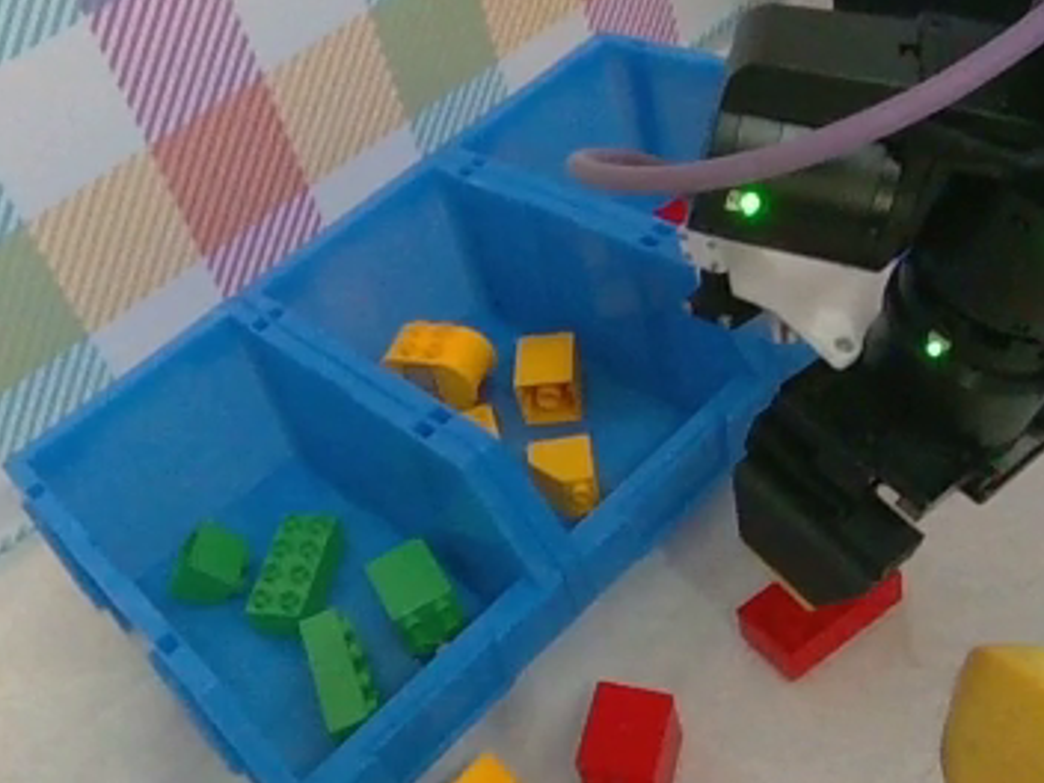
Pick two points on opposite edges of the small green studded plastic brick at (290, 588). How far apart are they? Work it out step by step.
Physical span ~ 6.3 cm
Edge pixels: (276, 632), (314, 517)
Apparent span = sqrt((314 - 276)**2 + (632 - 517)**2) = 121 px
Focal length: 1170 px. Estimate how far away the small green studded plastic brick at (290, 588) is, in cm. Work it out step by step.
Distance from the camera = focal length * physical span / apparent span = 1170 * 6.3 / 121 = 60.9 cm
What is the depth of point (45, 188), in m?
0.677
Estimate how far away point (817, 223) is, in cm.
32.6
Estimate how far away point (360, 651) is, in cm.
53.6
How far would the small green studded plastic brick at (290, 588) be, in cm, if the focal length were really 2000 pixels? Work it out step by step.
Distance from the camera = focal length * physical span / apparent span = 2000 * 6.3 / 121 = 104.1 cm
